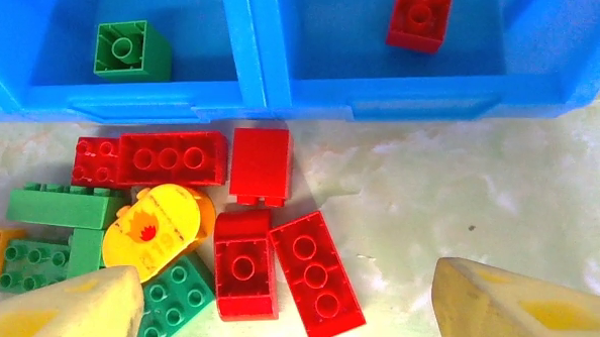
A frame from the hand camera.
Is the long green brick seen at (87, 240) out of reach for the gripper fingertips if they can only go 30 centimetres in a straight line? Reply YES or NO.
NO
Would you say the small green plastic brick seen at (131, 51) is to the right of my fingertips? Reply YES or NO.
NO
Relative to the long green brick seen at (87, 240), is the small green plastic brick seen at (131, 51) up or down in the image?
up
